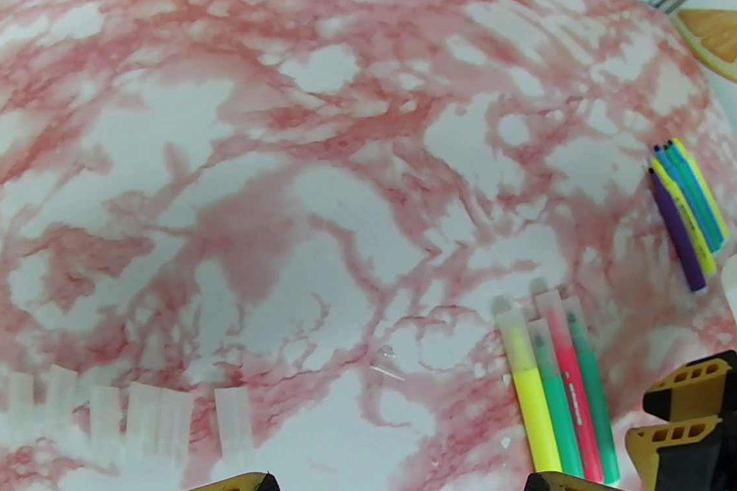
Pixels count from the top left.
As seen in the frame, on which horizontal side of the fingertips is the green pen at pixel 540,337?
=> Right
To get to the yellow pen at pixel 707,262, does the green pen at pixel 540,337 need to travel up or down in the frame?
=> Up
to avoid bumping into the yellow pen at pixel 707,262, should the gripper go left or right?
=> Left
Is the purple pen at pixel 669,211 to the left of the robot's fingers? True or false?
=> False
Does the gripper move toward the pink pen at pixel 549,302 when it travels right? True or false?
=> True
